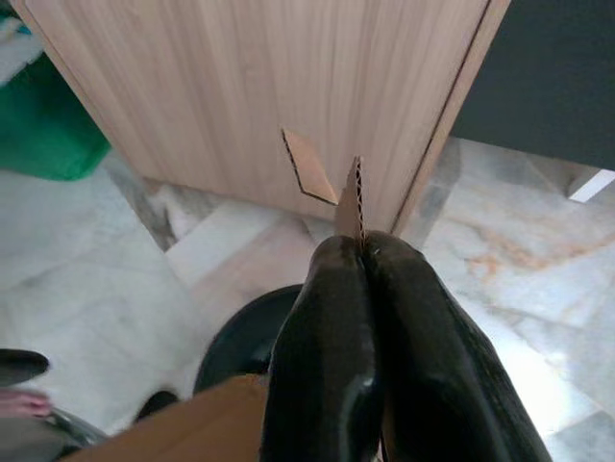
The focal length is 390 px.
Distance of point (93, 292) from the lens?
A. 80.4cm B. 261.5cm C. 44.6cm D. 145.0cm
A
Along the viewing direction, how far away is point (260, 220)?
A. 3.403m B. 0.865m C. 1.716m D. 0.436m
B
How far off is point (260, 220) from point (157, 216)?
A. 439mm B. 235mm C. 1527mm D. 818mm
B
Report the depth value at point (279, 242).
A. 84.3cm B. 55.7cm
A
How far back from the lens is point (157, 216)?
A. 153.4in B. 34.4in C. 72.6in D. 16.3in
B
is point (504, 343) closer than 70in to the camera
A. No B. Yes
B
